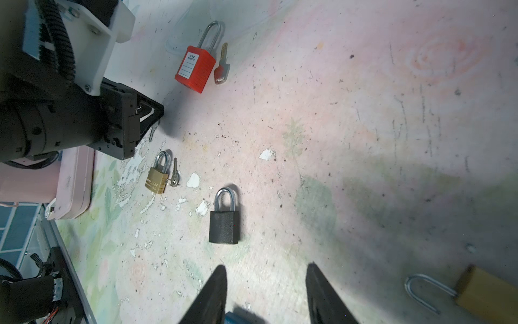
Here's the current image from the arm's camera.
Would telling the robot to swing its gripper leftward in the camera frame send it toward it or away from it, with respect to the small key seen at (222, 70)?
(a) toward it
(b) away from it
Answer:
(a)
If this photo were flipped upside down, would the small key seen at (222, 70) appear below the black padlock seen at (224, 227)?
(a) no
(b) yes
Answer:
(b)
